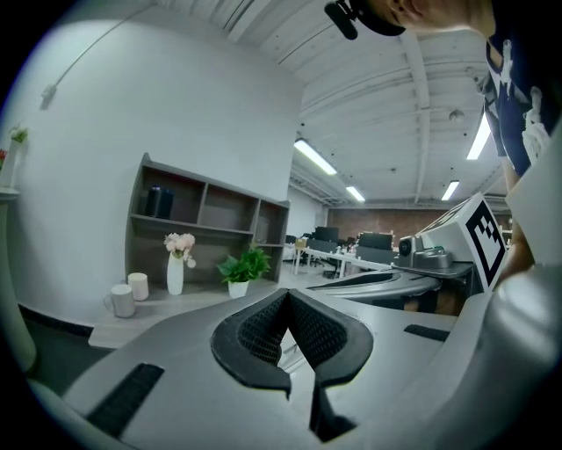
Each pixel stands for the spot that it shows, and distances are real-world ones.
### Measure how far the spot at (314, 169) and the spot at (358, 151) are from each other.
1.27 m.

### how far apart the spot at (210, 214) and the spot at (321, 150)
2.65 m.

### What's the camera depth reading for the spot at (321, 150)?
2.51 m.

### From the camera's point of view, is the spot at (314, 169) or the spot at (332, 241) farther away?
The spot at (314, 169).

